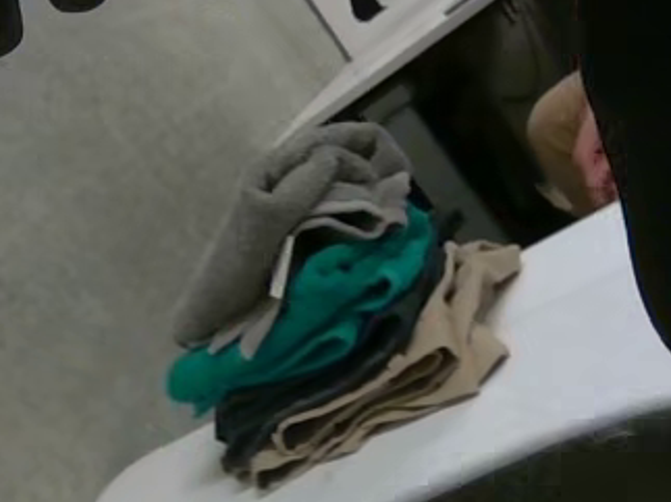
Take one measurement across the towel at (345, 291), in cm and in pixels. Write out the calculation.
Real size ≈ 24.2 cm
Edges: (196, 406), (430, 227)
Size in pixels = √((430 - 196)² + (406 - 227)²) = 295 px
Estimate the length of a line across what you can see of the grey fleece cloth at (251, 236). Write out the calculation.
Real size ≈ 21.0 cm
Edges: (183, 298), (376, 127)
Size in pixels = √((376 - 183)² + (298 - 127)²) = 258 px
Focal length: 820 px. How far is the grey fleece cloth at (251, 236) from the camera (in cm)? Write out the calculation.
Distance from the camera = focal length × real size / size in pixels = 820 × 21.0 / 258 = 66.7 cm
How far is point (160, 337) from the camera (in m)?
1.201
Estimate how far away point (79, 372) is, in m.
1.036
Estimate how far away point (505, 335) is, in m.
0.611
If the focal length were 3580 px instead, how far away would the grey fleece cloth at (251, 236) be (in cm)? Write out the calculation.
Distance from the camera = focal length × real size / size in pixels = 3580 × 21.0 / 258 = 291.4 cm
